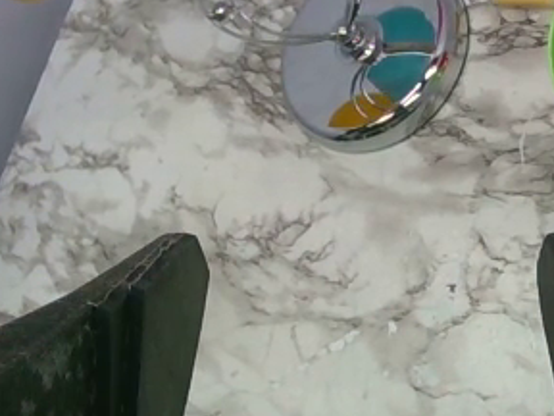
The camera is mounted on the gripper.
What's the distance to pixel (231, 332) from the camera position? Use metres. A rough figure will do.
0.55
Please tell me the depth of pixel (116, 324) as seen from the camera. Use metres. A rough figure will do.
0.11
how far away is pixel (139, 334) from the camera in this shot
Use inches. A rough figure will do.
5
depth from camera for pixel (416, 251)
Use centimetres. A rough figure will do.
47
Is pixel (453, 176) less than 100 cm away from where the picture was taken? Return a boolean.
True
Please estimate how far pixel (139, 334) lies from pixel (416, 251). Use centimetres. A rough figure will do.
37
